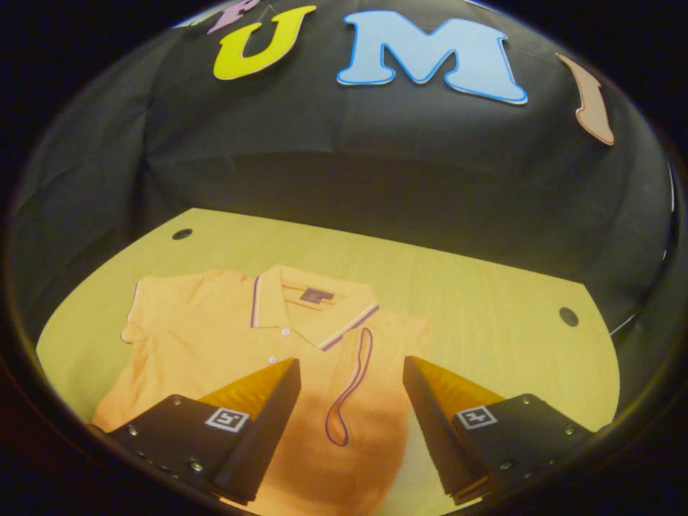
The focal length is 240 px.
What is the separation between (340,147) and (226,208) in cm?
35.4

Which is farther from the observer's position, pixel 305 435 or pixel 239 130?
pixel 239 130

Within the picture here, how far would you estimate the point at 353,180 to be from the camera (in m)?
0.42

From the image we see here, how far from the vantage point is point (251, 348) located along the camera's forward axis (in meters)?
0.22

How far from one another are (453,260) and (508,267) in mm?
127

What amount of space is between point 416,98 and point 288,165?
0.30 meters

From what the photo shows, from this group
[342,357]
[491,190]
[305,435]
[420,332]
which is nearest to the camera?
[305,435]

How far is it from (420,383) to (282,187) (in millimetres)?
482

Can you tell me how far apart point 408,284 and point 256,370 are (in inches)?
9.53

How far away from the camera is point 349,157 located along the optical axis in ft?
1.32

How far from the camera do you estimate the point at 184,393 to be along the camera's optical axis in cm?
15.3

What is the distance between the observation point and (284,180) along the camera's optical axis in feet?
1.52

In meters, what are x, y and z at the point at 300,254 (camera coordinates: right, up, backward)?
(-0.074, 0.006, -0.386)

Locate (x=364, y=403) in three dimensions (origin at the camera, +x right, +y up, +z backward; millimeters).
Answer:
(18, -152, -171)

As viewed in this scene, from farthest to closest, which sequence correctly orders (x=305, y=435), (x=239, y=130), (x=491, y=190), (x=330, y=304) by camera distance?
(x=239, y=130) → (x=491, y=190) → (x=330, y=304) → (x=305, y=435)

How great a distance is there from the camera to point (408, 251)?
40.9 centimetres

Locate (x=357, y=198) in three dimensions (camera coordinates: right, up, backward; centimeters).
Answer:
(2.6, 13.5, -44.1)

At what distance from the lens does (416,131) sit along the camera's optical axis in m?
0.34

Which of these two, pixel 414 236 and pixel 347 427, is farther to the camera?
pixel 414 236

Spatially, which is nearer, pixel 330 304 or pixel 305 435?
pixel 305 435

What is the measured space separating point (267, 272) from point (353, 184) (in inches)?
9.88

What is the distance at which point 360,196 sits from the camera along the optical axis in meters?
0.44

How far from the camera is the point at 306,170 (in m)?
0.44
